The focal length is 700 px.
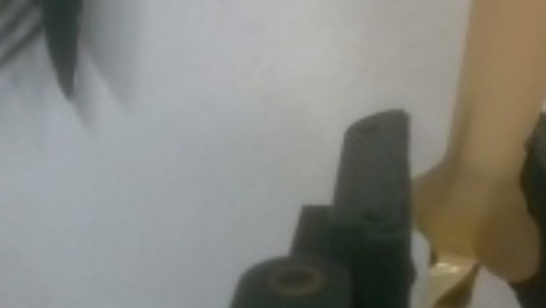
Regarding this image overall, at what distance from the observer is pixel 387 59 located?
143mm

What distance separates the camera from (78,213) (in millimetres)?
156

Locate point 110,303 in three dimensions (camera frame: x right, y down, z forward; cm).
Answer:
(-3.2, 3.0, 15.2)

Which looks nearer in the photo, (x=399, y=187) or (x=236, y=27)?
(x=399, y=187)

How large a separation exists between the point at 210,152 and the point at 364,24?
4.2cm

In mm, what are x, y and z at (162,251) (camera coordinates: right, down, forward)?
(-22, 20, 150)

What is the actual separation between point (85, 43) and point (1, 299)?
0.186 ft

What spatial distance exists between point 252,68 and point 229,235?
35mm

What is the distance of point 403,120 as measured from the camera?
0.336ft

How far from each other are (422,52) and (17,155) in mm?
90

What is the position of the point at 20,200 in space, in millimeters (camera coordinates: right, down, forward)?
(-52, 10, 160)

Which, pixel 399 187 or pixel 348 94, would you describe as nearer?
pixel 399 187

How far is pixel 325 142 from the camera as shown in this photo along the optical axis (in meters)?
0.144

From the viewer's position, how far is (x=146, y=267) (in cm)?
15.1

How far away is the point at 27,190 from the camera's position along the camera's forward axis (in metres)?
0.160

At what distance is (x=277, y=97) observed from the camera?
14.8cm

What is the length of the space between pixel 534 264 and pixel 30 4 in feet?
0.417

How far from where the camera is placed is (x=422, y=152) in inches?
5.48

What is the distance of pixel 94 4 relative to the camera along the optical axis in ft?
0.534
